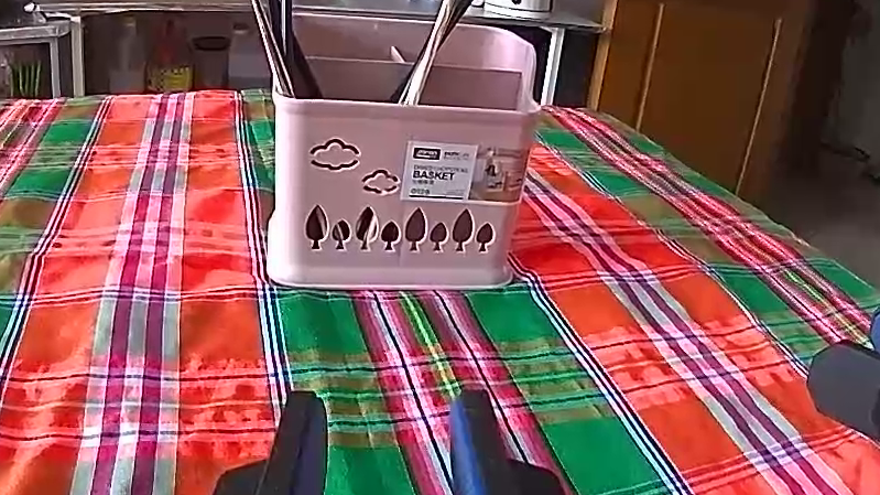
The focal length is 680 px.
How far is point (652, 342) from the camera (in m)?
0.363
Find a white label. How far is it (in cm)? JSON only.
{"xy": [442, 171], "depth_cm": 36.9}
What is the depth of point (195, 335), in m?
0.329
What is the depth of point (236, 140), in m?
0.578
